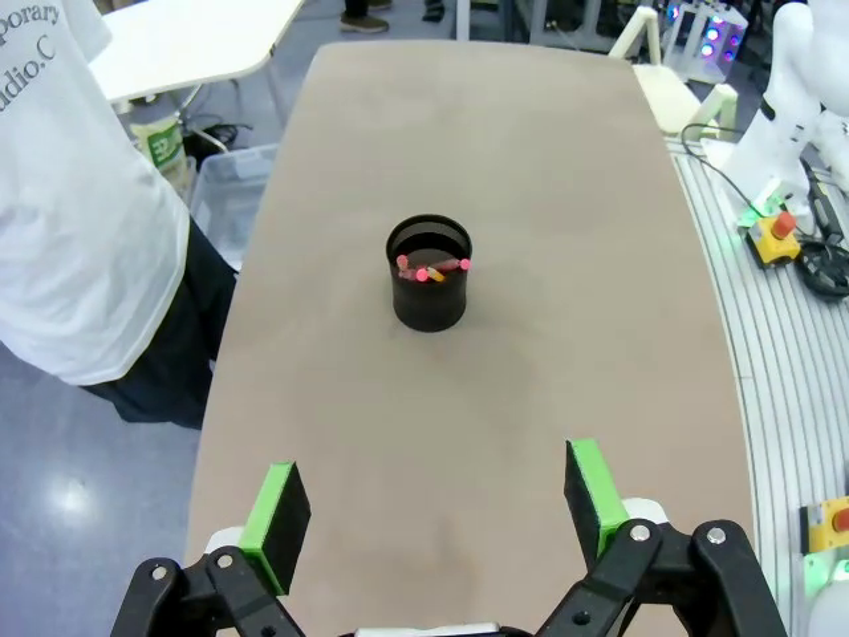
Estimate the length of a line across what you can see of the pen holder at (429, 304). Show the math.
Physical size ≈ 12.1 cm
Edges: (429, 215), (429, 331)
Size in the image = 331 - 215 = 116 px
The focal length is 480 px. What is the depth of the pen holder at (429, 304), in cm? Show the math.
Distance = focal length * physical size / size in the image = 480 * 12.1 / 116 = 50.1 cm
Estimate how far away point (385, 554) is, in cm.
41.8
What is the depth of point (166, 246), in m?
0.617
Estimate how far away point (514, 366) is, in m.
0.503
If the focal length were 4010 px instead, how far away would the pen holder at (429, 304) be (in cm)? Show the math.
Distance = focal length * physical size / size in the image = 4010 * 12.1 / 116 = 418.3 cm
